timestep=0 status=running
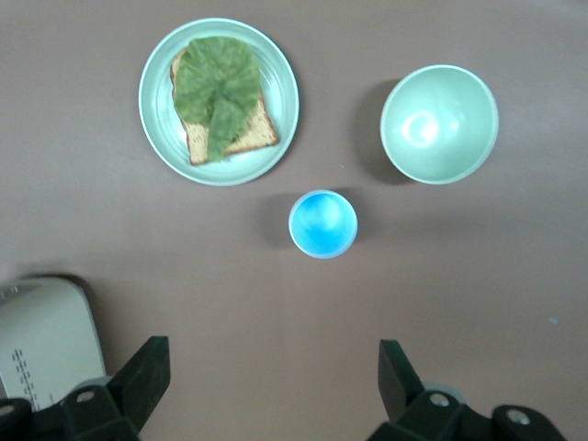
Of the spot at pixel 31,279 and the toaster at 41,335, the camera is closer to the toaster at 41,335.
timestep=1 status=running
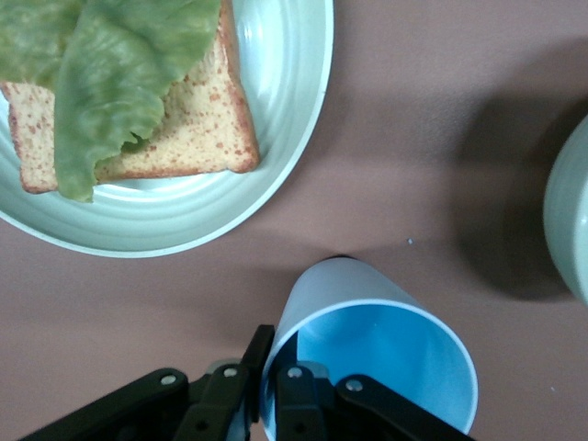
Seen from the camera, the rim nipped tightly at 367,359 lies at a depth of 19.2 centimeters.
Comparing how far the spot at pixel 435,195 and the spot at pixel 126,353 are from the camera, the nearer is the spot at pixel 435,195.
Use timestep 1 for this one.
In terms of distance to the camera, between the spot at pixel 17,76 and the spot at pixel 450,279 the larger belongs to the spot at pixel 450,279.
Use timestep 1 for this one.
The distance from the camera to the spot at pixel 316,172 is 18.5 centimeters.
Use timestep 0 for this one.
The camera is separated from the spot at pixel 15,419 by 9.5 centimeters.
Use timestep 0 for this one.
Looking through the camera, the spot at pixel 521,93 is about 45.6 centimeters away.
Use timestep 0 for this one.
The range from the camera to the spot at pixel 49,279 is 48.1 centimeters.
